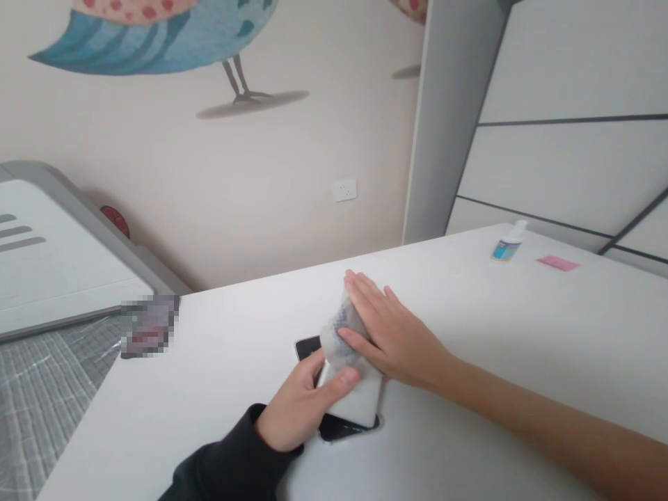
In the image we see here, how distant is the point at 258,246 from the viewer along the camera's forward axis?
1.00 meters

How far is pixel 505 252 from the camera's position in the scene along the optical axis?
45.8cm

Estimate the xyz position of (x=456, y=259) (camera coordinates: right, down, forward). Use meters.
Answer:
(0.246, 0.027, 0.503)

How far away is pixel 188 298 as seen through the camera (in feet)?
1.51

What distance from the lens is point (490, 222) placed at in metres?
0.79

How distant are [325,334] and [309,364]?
0.04 m

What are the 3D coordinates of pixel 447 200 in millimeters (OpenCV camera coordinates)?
(368, -221, 818)

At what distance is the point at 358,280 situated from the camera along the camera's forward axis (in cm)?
29.9

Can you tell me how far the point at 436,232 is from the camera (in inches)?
36.69

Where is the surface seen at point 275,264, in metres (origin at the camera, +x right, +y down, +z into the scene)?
(-0.294, 0.096, 1.068)

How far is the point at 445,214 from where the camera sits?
33.77 inches

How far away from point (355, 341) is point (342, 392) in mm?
64

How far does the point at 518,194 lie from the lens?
0.69m

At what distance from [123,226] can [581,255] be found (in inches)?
45.83

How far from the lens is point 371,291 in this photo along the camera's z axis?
0.30 meters

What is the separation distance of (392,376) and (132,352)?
0.44 meters
